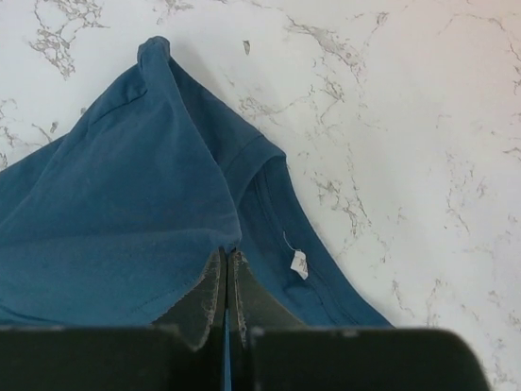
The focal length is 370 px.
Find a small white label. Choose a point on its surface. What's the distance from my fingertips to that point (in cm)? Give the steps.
Where the fingertips would meet: pixel (228, 260), depth ~ 14.9 cm
Small white label: pixel (298, 263), depth ~ 25.9 cm
Ahead = object depth - fingertip depth = 25.9 - 14.9 = 11.0 cm
Right of the fingertips ~ 4.8 cm
Down from the fingertips ~ 1.8 cm
Straight-line distance = sqrt(ahead**2 + right**2 + down**2) = sqrt(11.0**2 + 4.8**2 + 1.8**2) = 12.1 cm
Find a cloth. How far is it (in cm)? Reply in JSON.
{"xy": [61, 212], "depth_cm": 26.2}
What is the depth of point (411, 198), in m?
0.277
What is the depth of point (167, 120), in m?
0.267
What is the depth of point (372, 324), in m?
0.258
